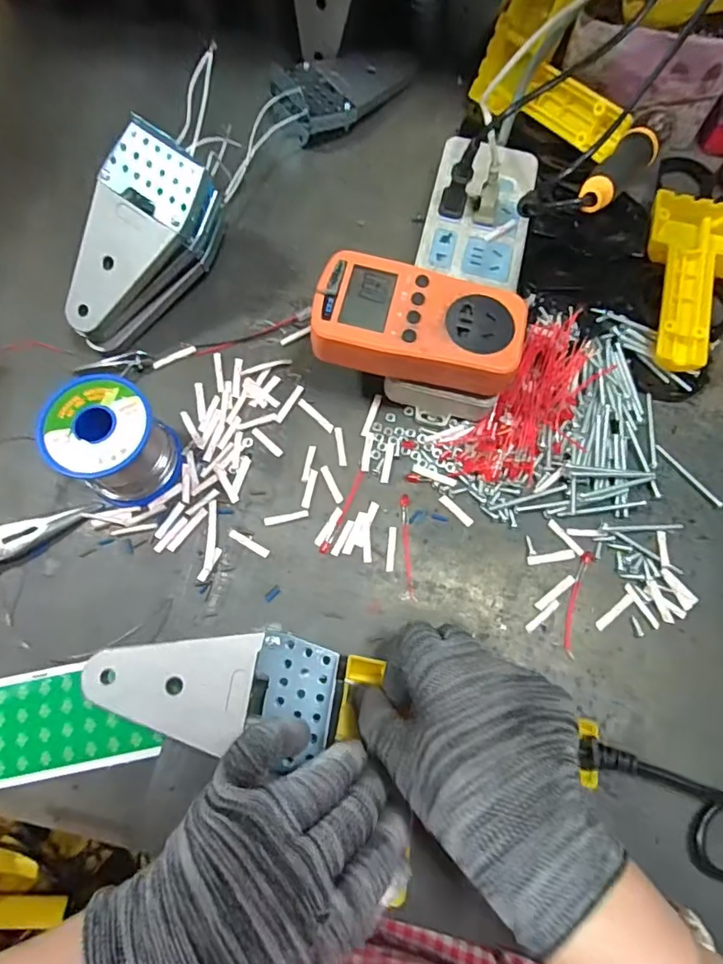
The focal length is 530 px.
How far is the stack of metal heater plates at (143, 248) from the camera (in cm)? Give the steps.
Edges: (157, 127), (101, 353)
Real size ≈ 16.2 cm
Apparent size = √((157 - 101)² + (353 - 127)²) = 233 px
Distance from the camera = focal length × real size / apparent size = 530 × 16.2 / 233 = 36.8 cm
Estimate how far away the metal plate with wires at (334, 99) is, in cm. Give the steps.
Edges: (273, 110), (415, 73)
Real size ≈ 12.9 cm
Apparent size = √((415 - 273)² + (110 - 73)²) = 147 px
Distance from the camera = focal length × real size / apparent size = 530 × 12.9 / 147 = 46.5 cm
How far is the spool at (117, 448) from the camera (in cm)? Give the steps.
Edges: (62, 387), (157, 498)
Real size ≈ 9.4 cm
Apparent size = √((157 - 62)² + (498 - 387)²) = 146 px
Distance from the camera = focal length × real size / apparent size = 530 × 9.4 / 146 = 34.1 cm
